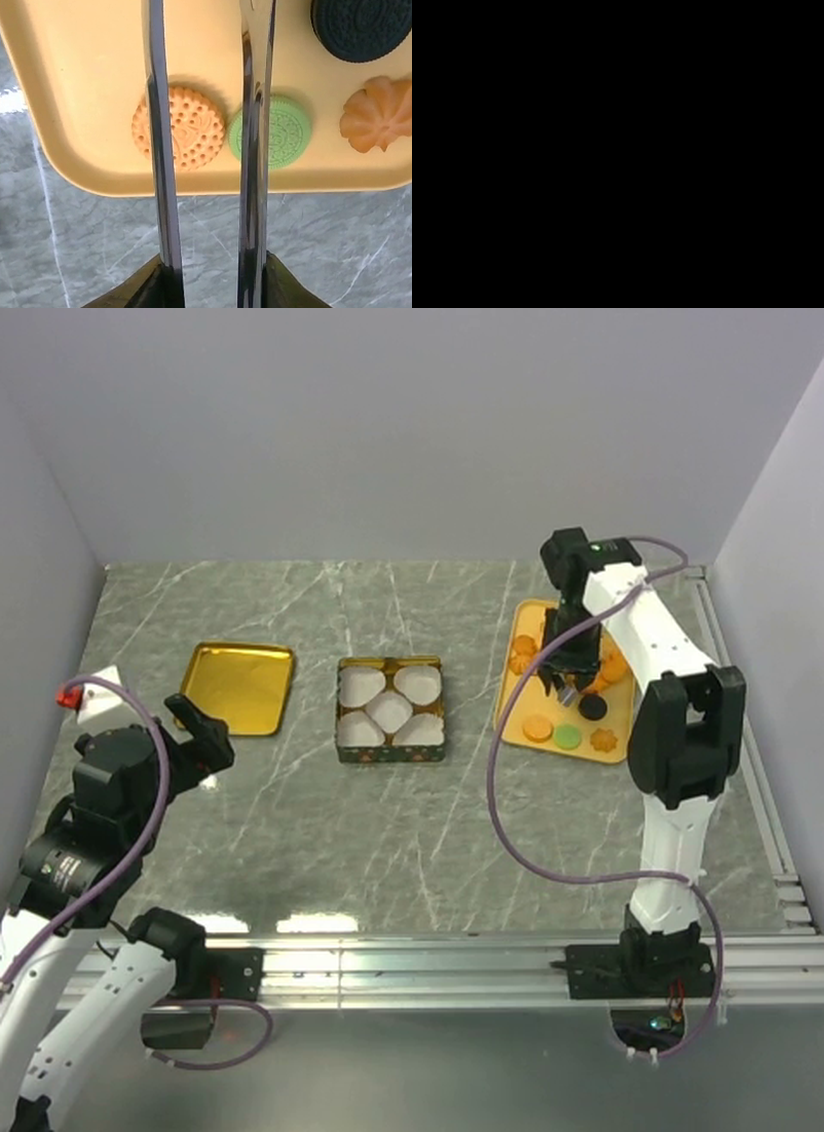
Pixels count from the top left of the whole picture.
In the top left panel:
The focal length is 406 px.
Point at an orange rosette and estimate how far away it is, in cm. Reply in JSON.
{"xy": [382, 113], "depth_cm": 20.7}
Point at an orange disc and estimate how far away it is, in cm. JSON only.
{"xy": [190, 126], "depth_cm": 20.6}
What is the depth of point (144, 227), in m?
0.274
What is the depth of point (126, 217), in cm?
26.7
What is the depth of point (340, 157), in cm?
23.7
